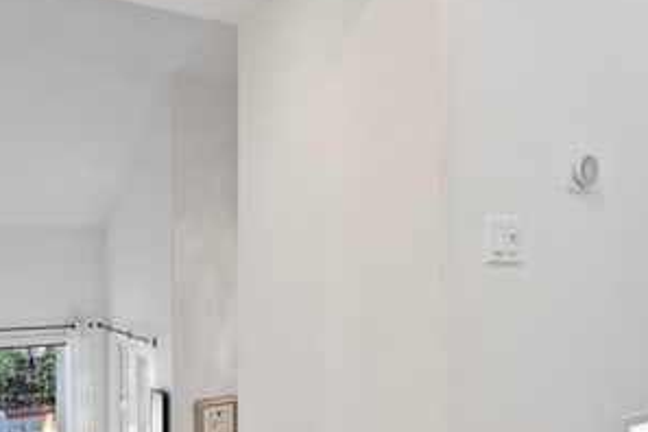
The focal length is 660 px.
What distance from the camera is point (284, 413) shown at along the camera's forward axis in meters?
2.28

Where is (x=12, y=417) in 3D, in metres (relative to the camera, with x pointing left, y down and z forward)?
(3.09, 2.09, 7.22)

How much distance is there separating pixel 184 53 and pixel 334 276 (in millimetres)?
2652

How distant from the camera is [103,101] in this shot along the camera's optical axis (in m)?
4.74

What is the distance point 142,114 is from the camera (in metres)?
4.96

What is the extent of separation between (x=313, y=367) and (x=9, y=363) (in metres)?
5.92

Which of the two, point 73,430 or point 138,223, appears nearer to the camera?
point 138,223

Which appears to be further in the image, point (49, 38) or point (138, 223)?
point (138, 223)

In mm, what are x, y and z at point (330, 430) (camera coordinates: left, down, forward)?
(-24, 655, 1980)

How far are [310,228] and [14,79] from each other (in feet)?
9.37

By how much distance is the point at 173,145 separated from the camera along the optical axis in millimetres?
4566

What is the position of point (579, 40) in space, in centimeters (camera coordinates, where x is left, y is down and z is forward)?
(-70, -48, 178)

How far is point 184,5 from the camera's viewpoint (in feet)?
8.42

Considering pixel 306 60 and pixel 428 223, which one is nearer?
pixel 428 223

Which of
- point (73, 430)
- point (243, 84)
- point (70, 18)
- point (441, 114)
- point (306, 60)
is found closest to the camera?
point (441, 114)

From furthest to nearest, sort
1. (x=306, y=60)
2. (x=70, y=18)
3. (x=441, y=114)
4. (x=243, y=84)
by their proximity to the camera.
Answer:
1. (x=70, y=18)
2. (x=243, y=84)
3. (x=306, y=60)
4. (x=441, y=114)

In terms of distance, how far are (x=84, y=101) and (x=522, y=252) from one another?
3757 mm

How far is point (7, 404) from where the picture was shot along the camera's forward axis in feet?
23.4

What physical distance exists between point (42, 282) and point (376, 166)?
5735 mm

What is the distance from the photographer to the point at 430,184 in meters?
1.59

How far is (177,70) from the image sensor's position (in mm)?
4510

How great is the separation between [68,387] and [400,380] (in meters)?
5.91

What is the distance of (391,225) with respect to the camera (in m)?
1.74
